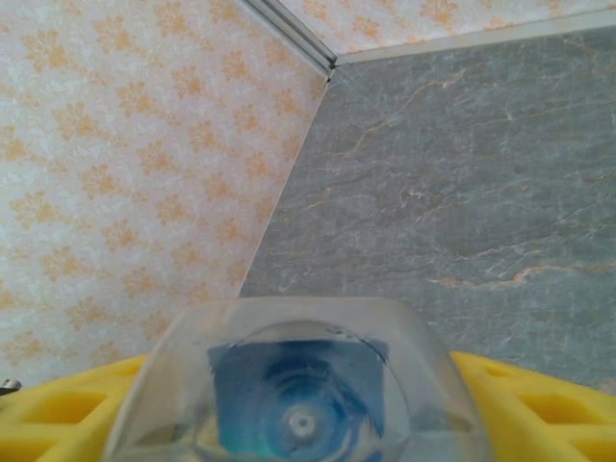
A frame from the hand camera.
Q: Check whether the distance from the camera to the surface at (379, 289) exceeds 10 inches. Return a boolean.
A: true
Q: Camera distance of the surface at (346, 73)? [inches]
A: 27.4
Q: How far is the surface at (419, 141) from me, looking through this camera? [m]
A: 0.522
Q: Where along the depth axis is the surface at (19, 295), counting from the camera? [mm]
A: 560
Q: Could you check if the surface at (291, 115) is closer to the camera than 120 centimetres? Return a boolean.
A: true
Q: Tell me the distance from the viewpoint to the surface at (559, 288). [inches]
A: 13.7
